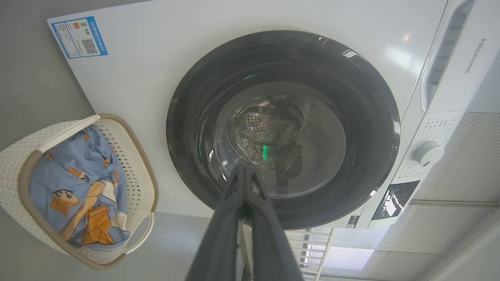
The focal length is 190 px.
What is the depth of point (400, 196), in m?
0.475
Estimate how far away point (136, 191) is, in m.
0.496
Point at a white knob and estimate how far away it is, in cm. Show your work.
Location: (428, 153)
Endpoints: (419, 163), (438, 144)
Apparent size = √((438 − 419)² + (163 − 144)²) = 27 px
True size ≈ 5.1 cm
Distance = focal length × true size / apparent size = 190 × 5.1 / 27 = 35.9 cm
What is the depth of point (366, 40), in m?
0.297
